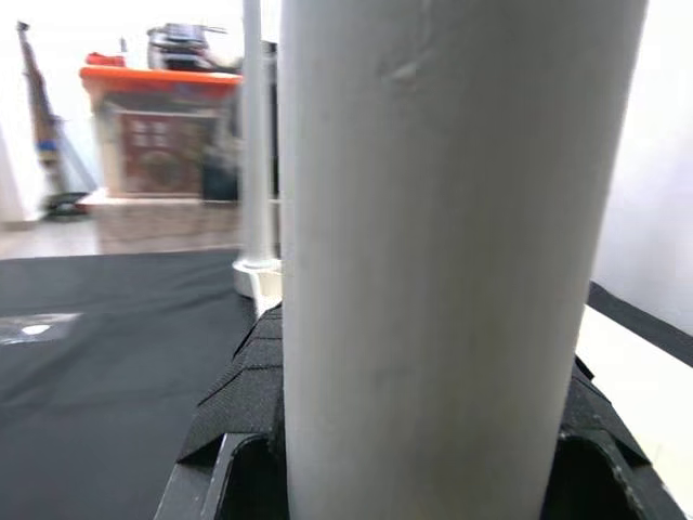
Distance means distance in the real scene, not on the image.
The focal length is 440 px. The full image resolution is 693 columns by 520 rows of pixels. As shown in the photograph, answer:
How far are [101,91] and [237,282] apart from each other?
25.75 inches

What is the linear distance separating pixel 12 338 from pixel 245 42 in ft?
1.16

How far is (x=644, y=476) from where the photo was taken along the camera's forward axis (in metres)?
0.06

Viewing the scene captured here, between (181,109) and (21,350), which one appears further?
(181,109)

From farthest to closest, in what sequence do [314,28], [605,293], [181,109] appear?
[181,109] > [605,293] > [314,28]

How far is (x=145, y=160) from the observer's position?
94.2cm

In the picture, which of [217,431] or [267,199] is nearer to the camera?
[217,431]

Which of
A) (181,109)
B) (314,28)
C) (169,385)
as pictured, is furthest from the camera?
(181,109)

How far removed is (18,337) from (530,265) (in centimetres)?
50.7

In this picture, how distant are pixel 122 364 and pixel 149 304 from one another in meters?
0.13

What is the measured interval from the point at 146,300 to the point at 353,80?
528 millimetres

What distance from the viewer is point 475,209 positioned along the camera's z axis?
0.05 metres

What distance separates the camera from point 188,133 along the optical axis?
94.3 centimetres

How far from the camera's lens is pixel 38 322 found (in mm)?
455

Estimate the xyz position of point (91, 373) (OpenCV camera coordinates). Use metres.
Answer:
(-0.217, 0.102, 0.372)

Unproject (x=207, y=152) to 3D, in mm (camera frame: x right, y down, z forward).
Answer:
(-307, -223, 967)

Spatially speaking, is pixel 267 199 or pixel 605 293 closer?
pixel 267 199

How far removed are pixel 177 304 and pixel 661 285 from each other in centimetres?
58.1

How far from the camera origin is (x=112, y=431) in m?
0.31

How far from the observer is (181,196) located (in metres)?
0.99

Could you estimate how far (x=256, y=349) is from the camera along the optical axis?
0.246ft

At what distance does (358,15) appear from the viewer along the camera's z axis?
4.7 cm

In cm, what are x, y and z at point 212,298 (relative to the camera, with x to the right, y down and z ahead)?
(-16.2, 5.5, 53.1)
